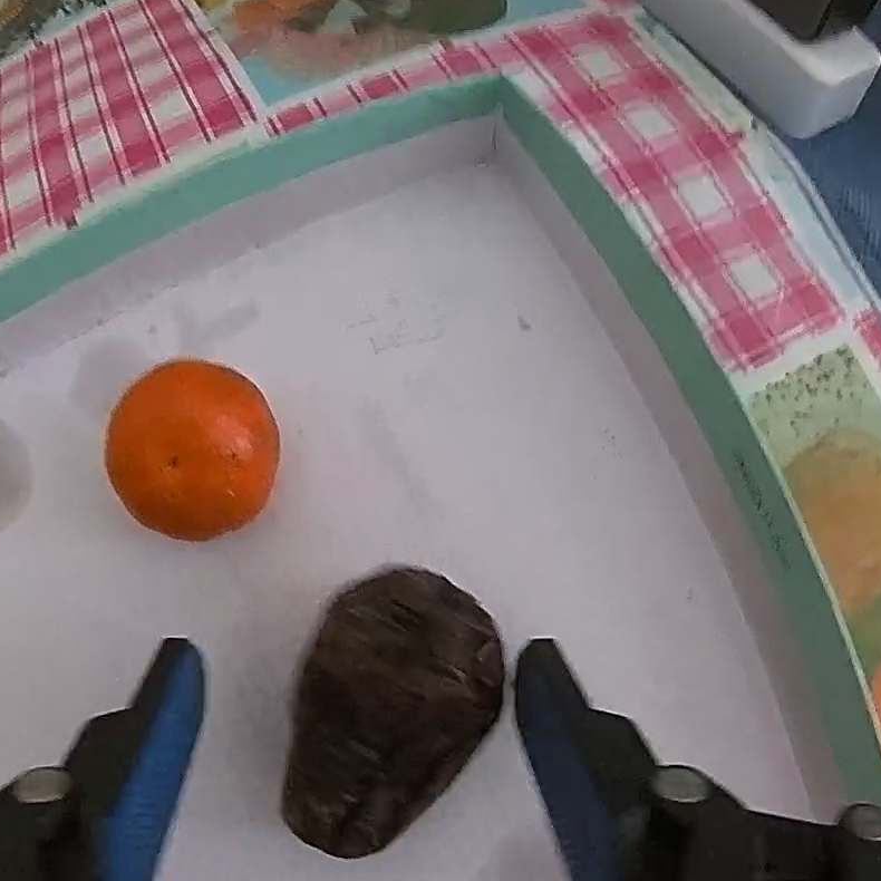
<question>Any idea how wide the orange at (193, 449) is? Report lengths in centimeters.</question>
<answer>3.5 cm</answer>
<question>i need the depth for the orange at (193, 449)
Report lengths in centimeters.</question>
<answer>12.1 cm</answer>
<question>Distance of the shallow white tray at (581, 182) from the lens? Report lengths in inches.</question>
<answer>5.1 in</answer>
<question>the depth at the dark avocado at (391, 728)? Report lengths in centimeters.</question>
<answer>10.3 cm</answer>
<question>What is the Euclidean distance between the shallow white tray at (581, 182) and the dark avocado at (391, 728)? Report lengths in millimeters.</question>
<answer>114 mm</answer>
